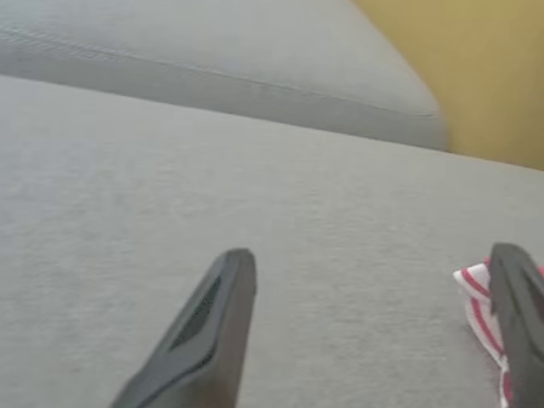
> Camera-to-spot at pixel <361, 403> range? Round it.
23 centimeters
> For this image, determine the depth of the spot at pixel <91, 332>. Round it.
23 centimeters
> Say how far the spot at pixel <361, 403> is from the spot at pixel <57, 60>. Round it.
43 centimeters
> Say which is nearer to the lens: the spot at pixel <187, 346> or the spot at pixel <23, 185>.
The spot at pixel <187, 346>
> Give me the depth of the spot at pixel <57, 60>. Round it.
54 centimeters
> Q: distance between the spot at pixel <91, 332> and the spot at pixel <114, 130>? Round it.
16 centimeters
